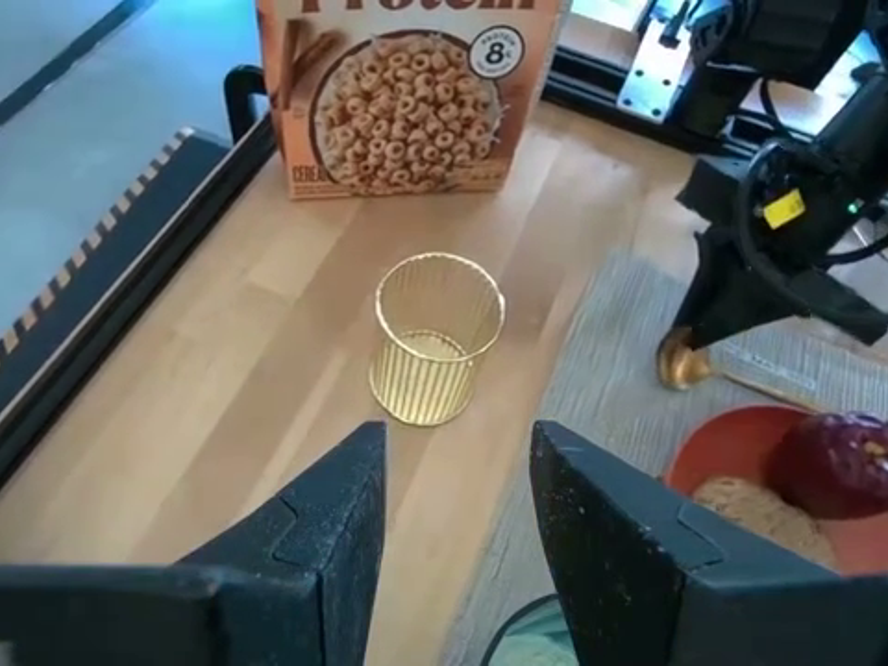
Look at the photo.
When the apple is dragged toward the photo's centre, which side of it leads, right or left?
left

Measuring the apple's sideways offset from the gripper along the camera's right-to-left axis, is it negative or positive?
negative

